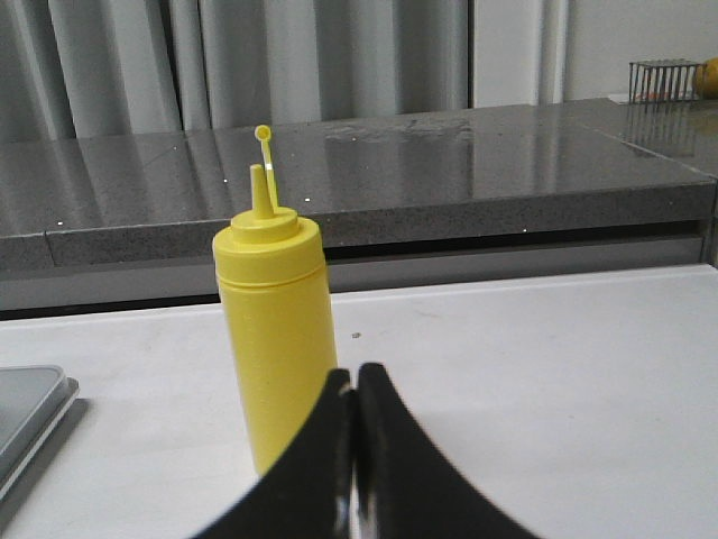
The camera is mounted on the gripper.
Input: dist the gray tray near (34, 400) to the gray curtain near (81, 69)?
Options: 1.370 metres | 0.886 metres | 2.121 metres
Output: 0.886 metres
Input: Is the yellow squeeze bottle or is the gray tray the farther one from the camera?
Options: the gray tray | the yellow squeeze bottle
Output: the gray tray
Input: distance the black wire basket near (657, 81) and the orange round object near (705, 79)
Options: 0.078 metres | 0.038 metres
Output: 0.078 metres
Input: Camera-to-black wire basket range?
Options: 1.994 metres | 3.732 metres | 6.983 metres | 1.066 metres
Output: 1.066 metres
